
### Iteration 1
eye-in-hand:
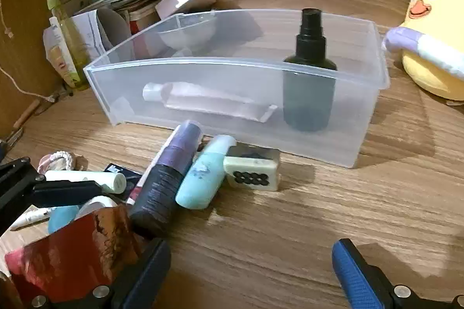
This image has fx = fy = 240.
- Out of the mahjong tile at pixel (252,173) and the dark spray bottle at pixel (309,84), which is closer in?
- The dark spray bottle
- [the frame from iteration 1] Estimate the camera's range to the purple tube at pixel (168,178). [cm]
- 14.3 cm

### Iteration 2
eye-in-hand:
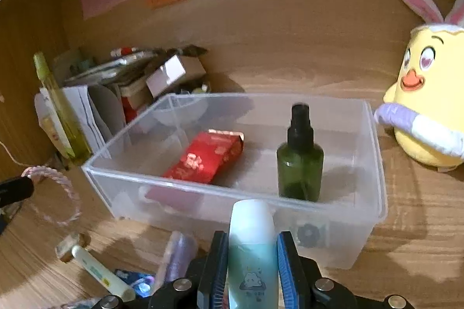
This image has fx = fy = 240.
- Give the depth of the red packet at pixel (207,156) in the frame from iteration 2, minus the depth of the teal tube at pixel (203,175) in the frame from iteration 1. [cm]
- 12.2 cm
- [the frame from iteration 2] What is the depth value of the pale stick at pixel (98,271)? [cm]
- 17.0 cm
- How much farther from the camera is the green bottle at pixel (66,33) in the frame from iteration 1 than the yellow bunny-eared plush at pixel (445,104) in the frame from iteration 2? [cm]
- 8.6 cm
